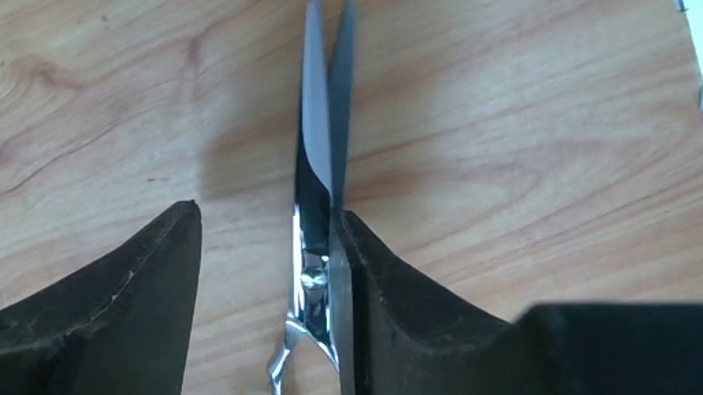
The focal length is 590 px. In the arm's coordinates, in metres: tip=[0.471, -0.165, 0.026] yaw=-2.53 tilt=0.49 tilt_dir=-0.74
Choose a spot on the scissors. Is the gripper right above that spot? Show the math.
Scissors: at (317, 320)
Going straight down, the gripper lands at: (266, 203)
Gap right in the image ≈ 0.014 m
Gap up in the image ≈ -0.037 m
Image right, in the arm's axes = (cos(yaw), sin(yaw)) = (cos(-2.53), sin(-2.53)) = (-0.819, -0.574)
Image up, in the arm's axes = (-sin(yaw), cos(yaw)) = (0.574, -0.819)
Move = gap right × image right + gap up × image up = 0.014 × (-0.819, -0.574) + (-0.037) × (0.574, -0.819) = (-0.033, 0.022) m
New position = tip + move = (0.471, -0.165) + (-0.033, 0.022) = (0.438, -0.143) m
Length of the move = √((-0.033)² + 0.022²) = 0.040 m
Lined up (within 0.02 m)? 0.040 ≥ 0.02, so no
